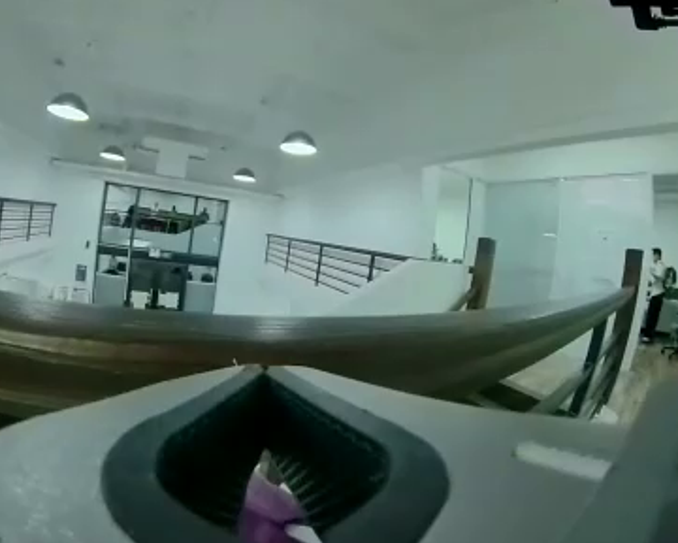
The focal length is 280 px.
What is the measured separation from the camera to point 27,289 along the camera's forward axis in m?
4.305

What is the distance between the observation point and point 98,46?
2.232m

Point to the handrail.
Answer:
(31, 344)

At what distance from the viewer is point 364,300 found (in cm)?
218.9

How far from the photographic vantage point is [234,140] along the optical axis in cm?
583.0

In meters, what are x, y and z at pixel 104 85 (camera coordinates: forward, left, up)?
(3.112, 3.875, 3.170)

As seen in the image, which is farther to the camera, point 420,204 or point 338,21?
point 420,204

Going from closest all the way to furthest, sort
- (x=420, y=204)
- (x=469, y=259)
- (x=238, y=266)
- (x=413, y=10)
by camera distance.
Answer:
(x=413, y=10) → (x=420, y=204) → (x=469, y=259) → (x=238, y=266)

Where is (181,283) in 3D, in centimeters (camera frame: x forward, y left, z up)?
(701.1, 423.9, -44.1)

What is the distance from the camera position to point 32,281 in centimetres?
438.0

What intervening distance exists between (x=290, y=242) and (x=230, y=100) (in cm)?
342.4

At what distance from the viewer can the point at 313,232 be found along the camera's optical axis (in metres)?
6.082

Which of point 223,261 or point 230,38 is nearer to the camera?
point 230,38

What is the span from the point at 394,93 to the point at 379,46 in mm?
728

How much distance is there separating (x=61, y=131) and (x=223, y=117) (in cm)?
385.4

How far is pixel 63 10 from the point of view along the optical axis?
1425 mm

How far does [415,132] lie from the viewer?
338.8cm

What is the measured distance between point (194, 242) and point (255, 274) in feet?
6.394
